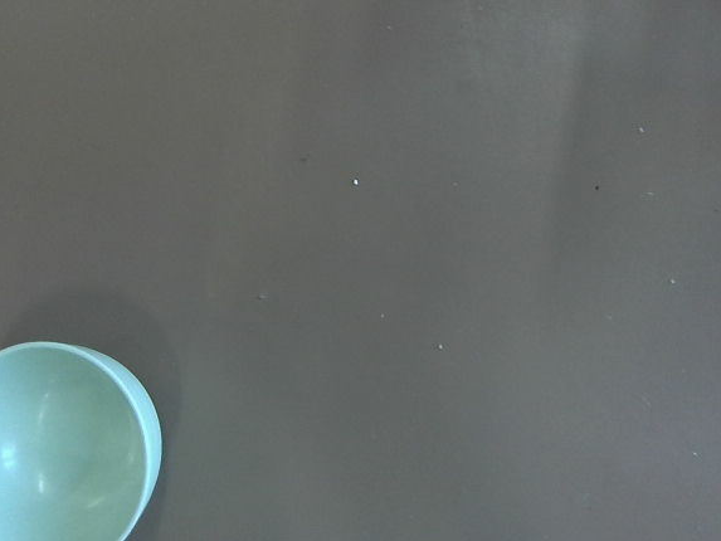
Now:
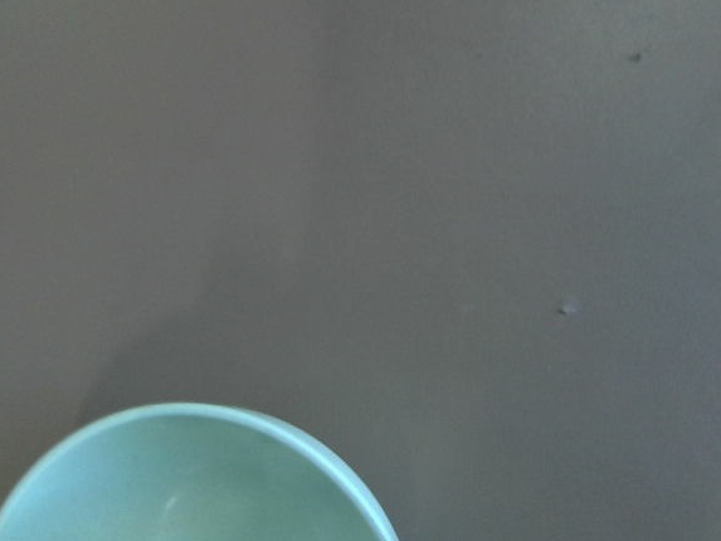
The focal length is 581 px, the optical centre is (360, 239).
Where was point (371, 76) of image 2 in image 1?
[143, 132]
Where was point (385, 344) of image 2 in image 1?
[149, 294]
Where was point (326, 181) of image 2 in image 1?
[116, 197]
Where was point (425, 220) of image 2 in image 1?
[172, 221]
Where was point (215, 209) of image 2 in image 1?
[51, 213]
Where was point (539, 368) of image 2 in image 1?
[231, 306]
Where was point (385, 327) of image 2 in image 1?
[149, 284]
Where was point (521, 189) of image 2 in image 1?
[225, 203]
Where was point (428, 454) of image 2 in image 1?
[171, 356]
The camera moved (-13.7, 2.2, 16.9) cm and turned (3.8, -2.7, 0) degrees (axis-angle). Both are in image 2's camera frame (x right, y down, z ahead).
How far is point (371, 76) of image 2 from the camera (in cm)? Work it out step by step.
In image 1: (143, 132)
Lens distortion: small
Corrected for the turn = (143, 132) rotated by (-3.8, 2.7, 0) degrees = (176, 173)
Shift in x = 176 - 371 = -195 px
Pixels from centre = 176 - 360 = -184 px
Depth = (focal length · move right - pixels from centre · move ahead) / shift = (581 · (-13.7) - (-184) · 16.9) / (-195) = (-7959.7 - (-3109.6)) / (-195) = -4850.1 / (-195) = 24.9 cm
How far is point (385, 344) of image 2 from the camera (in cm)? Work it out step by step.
In image 1: (149, 294)
Lens distortion: small
Corrected for the turn = (149, 294) rotated by (-3.8, 2.7, 0) degrees = (178, 332)
Shift in x = 178 - 385 = -207 px
Pixels from centre = 178 - 360 = -182 px
Depth = (focal length · move right - pixels from centre · move ahead) / shift = (581 · (-13.7) - (-182) · 16.9) / (-207) = (-7959.7 - (-3075.8)) / (-207) = -4883.9 / (-207) = 23.6 cm
